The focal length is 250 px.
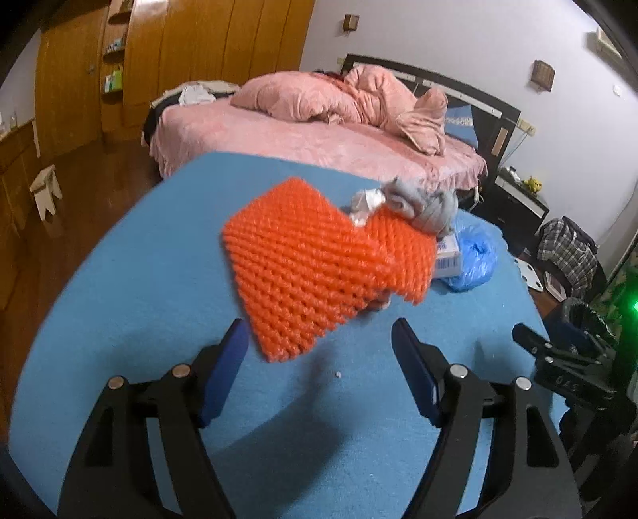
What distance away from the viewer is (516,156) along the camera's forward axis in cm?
141.3

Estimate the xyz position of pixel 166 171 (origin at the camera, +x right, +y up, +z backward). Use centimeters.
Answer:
(-73.3, 43.5, -94.4)

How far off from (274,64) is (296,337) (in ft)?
11.687

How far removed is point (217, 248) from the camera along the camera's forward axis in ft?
0.729

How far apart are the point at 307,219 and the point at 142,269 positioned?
0.520 feet

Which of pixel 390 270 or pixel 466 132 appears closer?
pixel 390 270

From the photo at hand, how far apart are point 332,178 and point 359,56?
2.741 m

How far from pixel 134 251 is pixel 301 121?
2.831ft

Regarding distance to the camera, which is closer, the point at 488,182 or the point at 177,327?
the point at 177,327

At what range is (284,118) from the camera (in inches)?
32.51

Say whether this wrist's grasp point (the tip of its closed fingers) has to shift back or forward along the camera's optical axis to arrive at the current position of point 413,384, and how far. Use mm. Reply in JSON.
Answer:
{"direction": "back", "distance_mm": 49}

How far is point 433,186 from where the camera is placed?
2.853 ft

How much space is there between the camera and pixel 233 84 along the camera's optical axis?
1324 millimetres

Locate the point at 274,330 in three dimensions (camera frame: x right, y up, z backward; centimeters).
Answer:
(-3.0, -4.4, -15.4)

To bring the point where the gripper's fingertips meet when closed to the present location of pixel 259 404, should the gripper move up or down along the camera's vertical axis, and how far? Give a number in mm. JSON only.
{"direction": "down", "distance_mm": 54}

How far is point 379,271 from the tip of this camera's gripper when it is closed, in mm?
51

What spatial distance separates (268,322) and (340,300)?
1.96 inches

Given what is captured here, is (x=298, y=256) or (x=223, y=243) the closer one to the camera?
(x=298, y=256)

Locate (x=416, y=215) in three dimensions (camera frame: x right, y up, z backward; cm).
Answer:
(8.2, 4.0, -19.5)

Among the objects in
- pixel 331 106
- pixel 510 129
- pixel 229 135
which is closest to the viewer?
pixel 229 135

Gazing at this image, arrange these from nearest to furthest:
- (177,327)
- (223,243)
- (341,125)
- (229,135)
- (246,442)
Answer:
(246,442), (177,327), (223,243), (229,135), (341,125)

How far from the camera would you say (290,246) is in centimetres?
17.8

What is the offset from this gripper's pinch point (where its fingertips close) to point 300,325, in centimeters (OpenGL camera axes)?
(-1.3, -0.5, -2.1)

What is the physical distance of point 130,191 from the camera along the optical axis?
1.223 metres

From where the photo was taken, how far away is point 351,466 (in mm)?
110

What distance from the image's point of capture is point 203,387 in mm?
65

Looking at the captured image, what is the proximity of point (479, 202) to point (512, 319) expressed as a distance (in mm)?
1684
